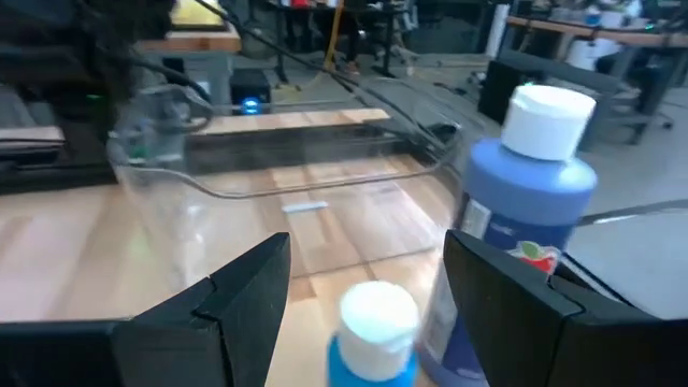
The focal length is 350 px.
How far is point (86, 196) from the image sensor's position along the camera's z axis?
34.2cm

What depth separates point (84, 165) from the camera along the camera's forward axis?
348mm

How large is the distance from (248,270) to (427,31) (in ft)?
16.304

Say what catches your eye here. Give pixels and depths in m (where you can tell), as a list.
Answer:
- tall blue bottle (527, 204): 0.131 m
- white cap (376, 324): 0.115 m
- clear container (216, 161)

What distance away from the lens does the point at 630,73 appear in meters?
2.661

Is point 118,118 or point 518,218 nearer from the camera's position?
point 518,218

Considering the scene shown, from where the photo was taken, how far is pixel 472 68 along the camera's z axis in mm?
4524

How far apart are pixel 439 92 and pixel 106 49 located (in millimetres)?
3781

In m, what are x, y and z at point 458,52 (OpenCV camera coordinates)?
(1.571, -1.872, 4.709)

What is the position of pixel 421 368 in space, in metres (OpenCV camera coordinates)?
(0.047, 0.106, 0.207)

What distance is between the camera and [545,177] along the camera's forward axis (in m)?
0.130

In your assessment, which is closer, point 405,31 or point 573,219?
point 573,219

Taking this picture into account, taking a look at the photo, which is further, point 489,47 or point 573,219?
point 489,47

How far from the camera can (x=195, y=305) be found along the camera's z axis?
6.3cm

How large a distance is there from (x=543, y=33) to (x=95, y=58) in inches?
143.28

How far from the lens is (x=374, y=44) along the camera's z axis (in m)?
4.276

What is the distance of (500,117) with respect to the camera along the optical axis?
306.5 centimetres

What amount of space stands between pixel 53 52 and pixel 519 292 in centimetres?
36.6
